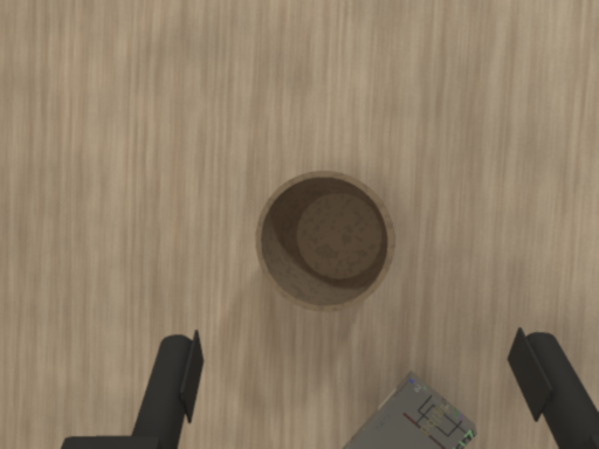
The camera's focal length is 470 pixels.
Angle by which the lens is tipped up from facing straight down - 15 degrees
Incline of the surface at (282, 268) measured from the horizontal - 84 degrees
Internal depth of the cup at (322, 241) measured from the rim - 3.2 cm
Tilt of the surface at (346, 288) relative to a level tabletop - 79 degrees
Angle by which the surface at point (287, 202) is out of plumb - 7 degrees
